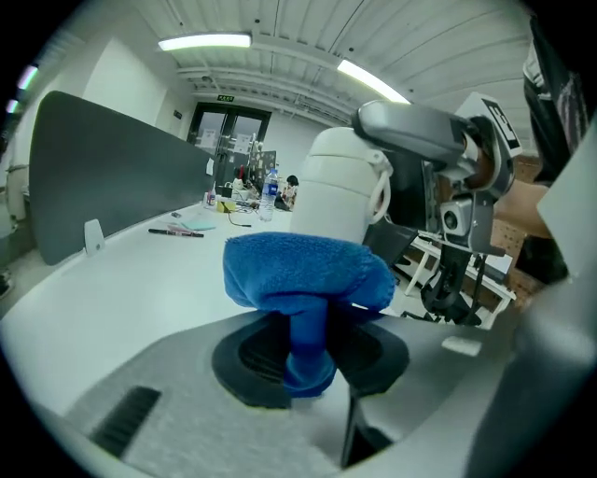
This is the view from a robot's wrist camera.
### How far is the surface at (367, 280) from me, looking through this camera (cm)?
8.6 cm

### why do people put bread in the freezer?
freezing slows down staling and mold, so the bread keeps for longer.

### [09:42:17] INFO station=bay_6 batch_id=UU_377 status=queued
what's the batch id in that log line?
UU_377

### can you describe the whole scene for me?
a gripper is holding a bunched blue cloth in front of a white container with a handle, on a long white desk. there's a dark grey divider along the left, a plastic bottle and some small clutter further back, and grey robot arm parts on the right. behind it all is a bright room with ceiling lights and dark-framed glass doors.

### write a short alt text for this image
a fisheye view of a gripper holding a blue cloth over a white desk in an office-like room.

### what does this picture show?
it shows a gripper's view of a blue cloth held between its dark fingers, with a white desk, a white container and parts of a robot arm around it.

